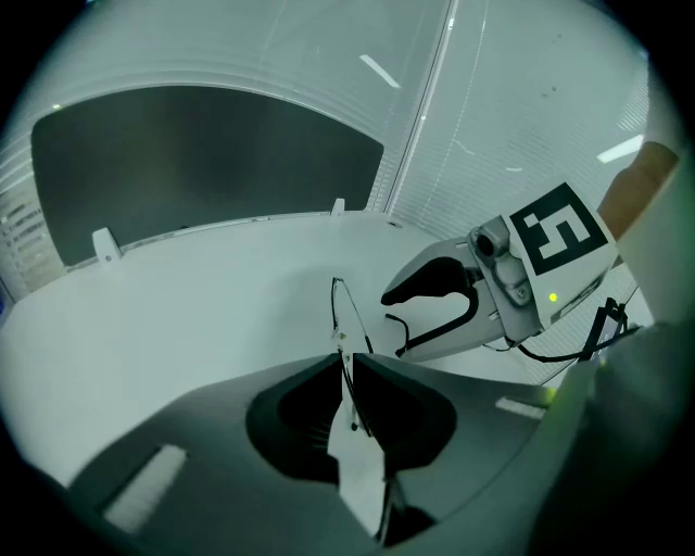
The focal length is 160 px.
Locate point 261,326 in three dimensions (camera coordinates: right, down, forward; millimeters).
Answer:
(-87, 51, 150)

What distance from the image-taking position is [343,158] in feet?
1.248

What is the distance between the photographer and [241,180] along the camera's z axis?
9.83 inches

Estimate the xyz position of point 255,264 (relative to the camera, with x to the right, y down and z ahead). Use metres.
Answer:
(-0.133, -0.017, 0.220)

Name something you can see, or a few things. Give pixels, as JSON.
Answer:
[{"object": "glasses", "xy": [335, 308]}]

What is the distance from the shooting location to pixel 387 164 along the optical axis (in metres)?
0.574

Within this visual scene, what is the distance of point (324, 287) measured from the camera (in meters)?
0.221

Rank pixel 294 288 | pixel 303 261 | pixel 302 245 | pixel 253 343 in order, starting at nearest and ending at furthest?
pixel 253 343, pixel 294 288, pixel 303 261, pixel 302 245

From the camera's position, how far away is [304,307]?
0.185 metres

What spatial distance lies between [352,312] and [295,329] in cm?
7.2

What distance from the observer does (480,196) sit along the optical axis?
499 mm

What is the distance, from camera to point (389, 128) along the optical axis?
0.465m

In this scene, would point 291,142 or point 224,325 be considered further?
point 291,142

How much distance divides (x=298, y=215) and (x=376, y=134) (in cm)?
40.0

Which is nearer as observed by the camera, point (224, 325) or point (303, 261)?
point (224, 325)

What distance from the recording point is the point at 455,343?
109 mm

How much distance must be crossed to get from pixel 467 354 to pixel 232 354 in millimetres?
287

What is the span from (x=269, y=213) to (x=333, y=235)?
15.4 centimetres
